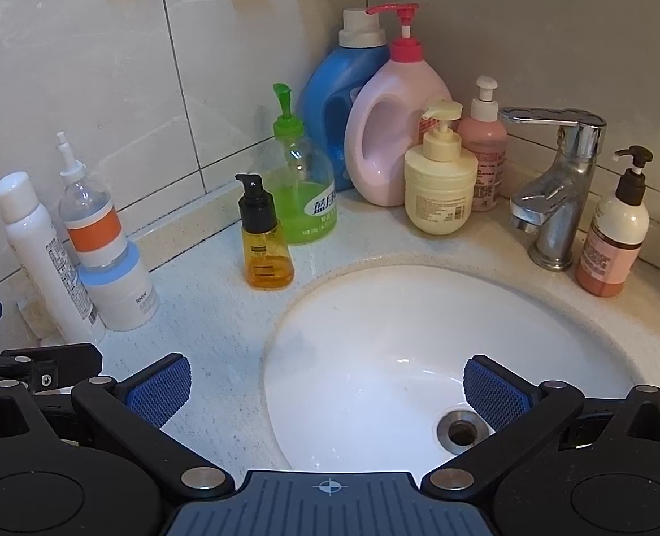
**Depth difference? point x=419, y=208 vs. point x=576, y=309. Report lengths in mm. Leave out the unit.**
72

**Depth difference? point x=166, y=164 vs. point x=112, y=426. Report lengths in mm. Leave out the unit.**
349

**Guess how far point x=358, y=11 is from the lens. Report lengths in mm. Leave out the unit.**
419

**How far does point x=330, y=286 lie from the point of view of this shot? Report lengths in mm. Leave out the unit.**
427

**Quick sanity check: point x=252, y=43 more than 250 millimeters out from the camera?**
Yes.

